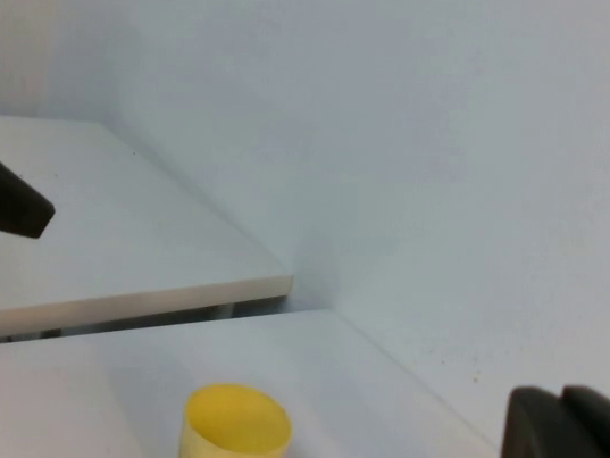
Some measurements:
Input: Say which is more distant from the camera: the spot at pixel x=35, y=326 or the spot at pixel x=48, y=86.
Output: the spot at pixel x=48, y=86
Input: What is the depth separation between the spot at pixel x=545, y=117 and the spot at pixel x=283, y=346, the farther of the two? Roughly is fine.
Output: about 10 cm
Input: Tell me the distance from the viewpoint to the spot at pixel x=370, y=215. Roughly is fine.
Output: about 86 cm
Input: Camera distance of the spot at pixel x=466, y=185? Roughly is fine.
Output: about 76 cm
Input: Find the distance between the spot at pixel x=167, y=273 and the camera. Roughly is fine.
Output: about 91 cm
